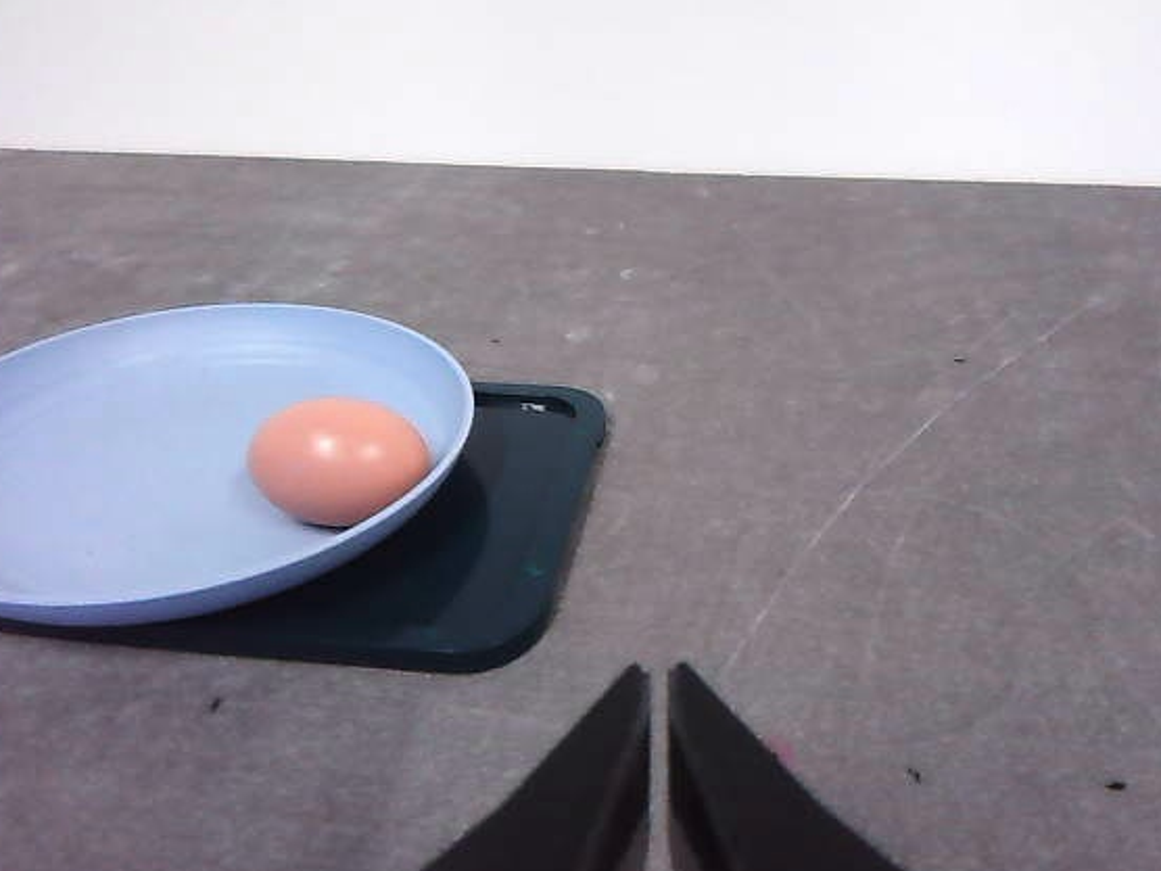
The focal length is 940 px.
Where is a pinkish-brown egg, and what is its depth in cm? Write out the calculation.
Pixel: (333, 462)
Endpoints: (270, 501), (398, 415)
Size in the image = √((398 − 270)² + (501 − 415)²) = 154 px
Real size ≈ 4.9 cm
Distance = focal length × real size / size in the image = 940 × 4.9 / 154 = 29.9 cm
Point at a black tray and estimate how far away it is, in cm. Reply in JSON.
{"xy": [458, 592], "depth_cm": 30.4}
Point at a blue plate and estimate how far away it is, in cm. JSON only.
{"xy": [120, 508], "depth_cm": 33.2}
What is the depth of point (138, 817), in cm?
23.9
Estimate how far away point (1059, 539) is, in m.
0.339
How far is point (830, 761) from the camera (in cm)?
25.7
